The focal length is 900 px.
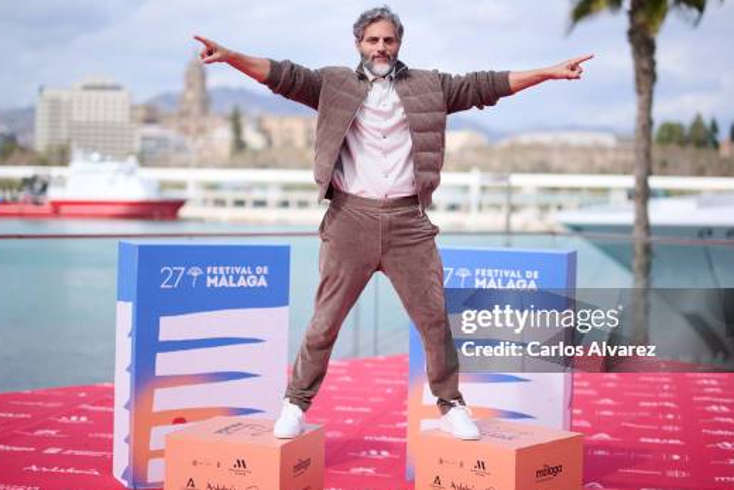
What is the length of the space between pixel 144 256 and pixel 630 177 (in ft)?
133

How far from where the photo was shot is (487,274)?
366 cm

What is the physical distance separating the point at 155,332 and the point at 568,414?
1.68 m

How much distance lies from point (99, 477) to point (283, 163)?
6340cm

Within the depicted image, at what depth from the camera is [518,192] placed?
57.0 meters

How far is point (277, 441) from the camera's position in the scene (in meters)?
2.73

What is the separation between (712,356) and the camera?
710 centimetres

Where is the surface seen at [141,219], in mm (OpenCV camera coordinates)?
(-9709, -1097, 38990)

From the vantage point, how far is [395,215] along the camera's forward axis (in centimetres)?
289

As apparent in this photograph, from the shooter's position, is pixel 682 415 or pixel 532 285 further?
pixel 682 415

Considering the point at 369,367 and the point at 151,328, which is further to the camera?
the point at 369,367

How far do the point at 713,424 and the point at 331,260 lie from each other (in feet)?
10.0

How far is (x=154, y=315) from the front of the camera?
138 inches

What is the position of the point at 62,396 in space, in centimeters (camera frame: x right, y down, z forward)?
(-187, 93, 557)

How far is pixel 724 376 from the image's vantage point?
271 inches

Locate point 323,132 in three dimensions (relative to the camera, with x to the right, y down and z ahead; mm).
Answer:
(-139, -363, 2906)

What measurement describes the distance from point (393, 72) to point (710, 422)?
3.19 m

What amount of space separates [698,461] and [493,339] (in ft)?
4.22

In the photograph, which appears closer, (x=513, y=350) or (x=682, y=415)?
(x=513, y=350)

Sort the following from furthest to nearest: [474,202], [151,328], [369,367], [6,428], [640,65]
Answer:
[474,202], [640,65], [369,367], [6,428], [151,328]

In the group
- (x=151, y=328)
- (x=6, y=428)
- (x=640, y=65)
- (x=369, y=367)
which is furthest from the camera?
(x=640, y=65)

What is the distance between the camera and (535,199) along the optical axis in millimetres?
49818

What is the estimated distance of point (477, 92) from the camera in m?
3.01
